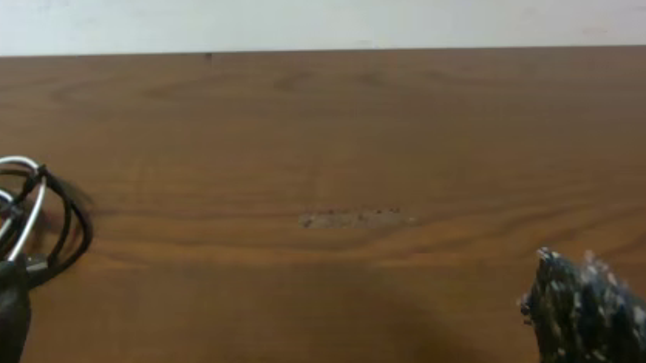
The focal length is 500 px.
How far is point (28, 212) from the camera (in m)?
0.374
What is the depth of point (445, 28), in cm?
60.2
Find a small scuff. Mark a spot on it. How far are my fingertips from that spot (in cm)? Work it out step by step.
Where the fingertips would meet: pixel (267, 317), depth ≈ 9.5 cm
Small scuff: pixel (354, 218), depth ≈ 36.0 cm
Ahead = object depth - fingertip depth = 36.0 - 9.5 = 26.5 cm
Right of the fingertips ≈ 6.2 cm
Down from the fingertips ≈ 2.6 cm
Distance = √(ahead² + right² + down²) = √(26.5² + 6.2² + 2.6²) = 27.3 cm
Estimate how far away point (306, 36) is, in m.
0.608
